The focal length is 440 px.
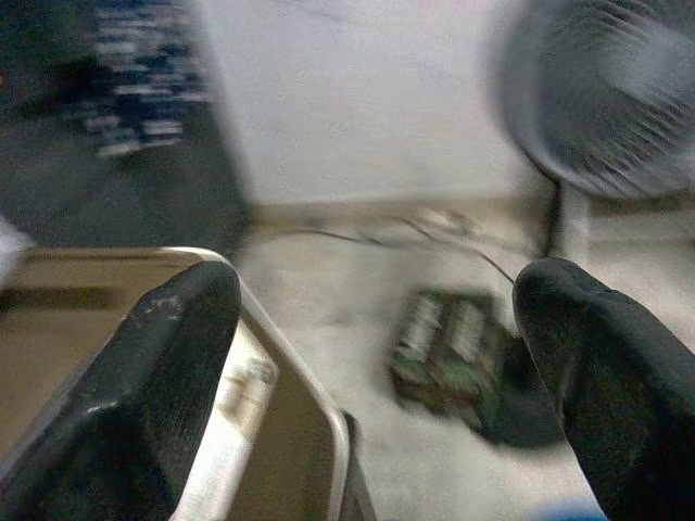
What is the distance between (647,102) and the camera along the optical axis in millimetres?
434

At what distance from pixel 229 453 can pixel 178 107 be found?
863 millimetres

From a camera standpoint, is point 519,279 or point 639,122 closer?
point 519,279

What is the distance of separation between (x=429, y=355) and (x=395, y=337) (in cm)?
8.0

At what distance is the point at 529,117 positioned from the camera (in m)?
0.45

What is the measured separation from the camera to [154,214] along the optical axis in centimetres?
92.8

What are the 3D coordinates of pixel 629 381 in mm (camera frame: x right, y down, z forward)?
(41, 17, 64)

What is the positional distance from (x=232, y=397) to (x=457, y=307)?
71.8 centimetres

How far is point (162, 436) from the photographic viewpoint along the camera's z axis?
65 millimetres

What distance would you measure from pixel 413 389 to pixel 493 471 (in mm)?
201

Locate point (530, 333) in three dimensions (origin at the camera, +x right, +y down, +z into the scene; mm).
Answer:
(39, 16, 96)

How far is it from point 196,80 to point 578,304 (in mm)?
1055

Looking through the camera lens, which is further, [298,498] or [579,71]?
[579,71]

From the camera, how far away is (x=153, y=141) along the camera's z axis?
79.0 cm

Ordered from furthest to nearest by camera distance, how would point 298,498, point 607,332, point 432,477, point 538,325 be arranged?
point 432,477
point 298,498
point 538,325
point 607,332

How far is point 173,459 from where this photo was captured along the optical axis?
7.0 cm

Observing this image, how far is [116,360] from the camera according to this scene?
60mm

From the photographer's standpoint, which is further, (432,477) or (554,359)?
(432,477)

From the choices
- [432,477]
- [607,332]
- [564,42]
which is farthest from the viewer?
[432,477]

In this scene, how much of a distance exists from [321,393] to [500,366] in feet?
2.07

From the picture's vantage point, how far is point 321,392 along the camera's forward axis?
32.7 centimetres

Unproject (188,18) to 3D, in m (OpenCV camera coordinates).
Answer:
(-0.402, -0.606, 1.087)

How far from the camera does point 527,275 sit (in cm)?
9.7
